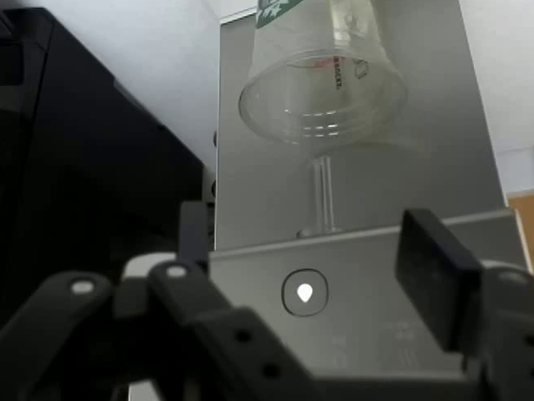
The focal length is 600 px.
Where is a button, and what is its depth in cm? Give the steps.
Pixel: (305, 291)
Edge pixels: (305, 269), (305, 316)
Apparent size = 316 - 269 = 47 px
Physical size ≈ 2.1 cm
Distance = focal length × physical size / apparent size = 600 × 2.1 / 47 = 26.8 cm
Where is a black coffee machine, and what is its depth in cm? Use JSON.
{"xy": [0, 176], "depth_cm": 44.2}
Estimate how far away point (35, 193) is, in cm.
45.7
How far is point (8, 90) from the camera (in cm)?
48.4
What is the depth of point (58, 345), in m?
0.10
